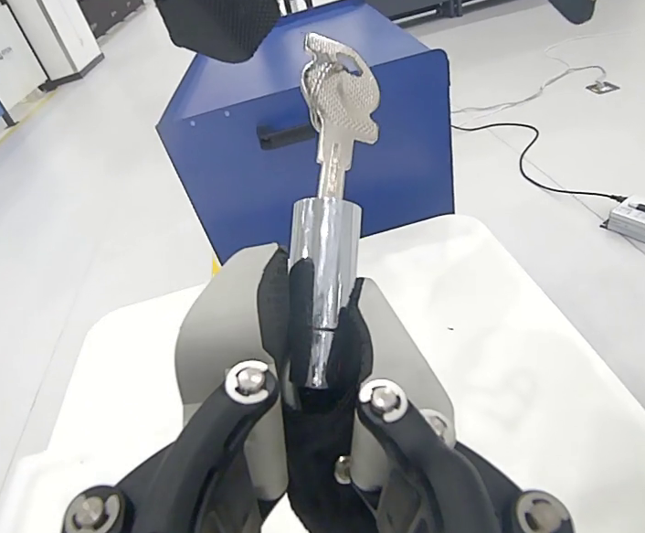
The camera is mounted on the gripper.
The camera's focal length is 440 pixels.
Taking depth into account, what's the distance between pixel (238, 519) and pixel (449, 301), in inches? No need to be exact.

19 inches

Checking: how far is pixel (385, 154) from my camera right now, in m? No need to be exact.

0.65 meters

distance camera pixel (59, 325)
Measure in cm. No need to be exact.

170 centimeters

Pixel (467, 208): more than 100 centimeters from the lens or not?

yes

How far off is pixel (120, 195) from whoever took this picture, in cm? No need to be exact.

255 centimeters

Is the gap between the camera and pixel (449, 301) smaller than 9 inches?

no

